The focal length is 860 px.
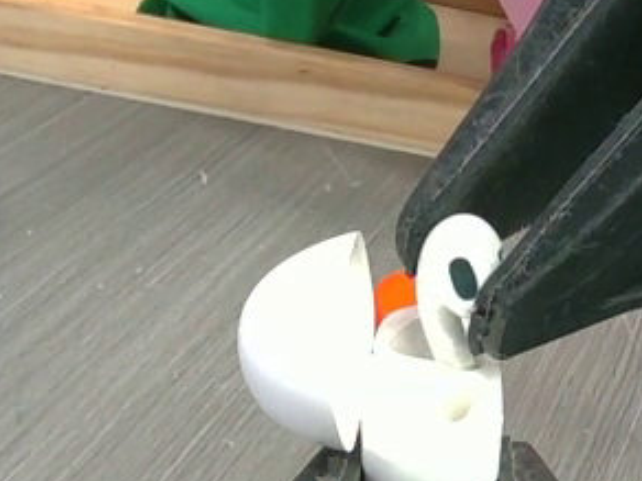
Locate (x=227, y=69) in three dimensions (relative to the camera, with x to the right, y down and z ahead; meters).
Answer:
(-0.055, -0.103, 0.555)

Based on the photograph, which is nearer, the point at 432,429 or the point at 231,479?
the point at 432,429

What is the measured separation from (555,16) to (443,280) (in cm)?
4.3

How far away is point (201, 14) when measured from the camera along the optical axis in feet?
1.87

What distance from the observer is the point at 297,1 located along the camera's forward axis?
53.2cm

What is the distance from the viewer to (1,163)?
0.52m

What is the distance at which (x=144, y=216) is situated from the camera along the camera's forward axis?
48.9cm

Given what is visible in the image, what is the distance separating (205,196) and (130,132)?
0.08m

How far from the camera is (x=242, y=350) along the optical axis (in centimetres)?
12.5

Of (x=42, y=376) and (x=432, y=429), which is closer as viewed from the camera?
(x=432, y=429)

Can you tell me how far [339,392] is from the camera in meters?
0.12

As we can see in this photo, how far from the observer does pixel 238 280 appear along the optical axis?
0.45 m

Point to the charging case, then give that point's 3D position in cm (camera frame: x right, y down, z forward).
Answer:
[432, 453], at (1.5, 2.9, 11.4)

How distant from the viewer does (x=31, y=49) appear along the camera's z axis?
1.899 feet

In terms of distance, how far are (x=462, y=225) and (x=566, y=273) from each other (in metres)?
0.02

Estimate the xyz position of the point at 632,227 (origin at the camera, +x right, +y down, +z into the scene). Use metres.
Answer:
(0.044, -0.002, 0.118)

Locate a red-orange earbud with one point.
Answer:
(394,293)

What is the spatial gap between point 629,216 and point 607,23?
0.03 m

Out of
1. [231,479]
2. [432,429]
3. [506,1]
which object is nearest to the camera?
[432,429]

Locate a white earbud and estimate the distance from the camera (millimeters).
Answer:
(456, 266), 126 millimeters
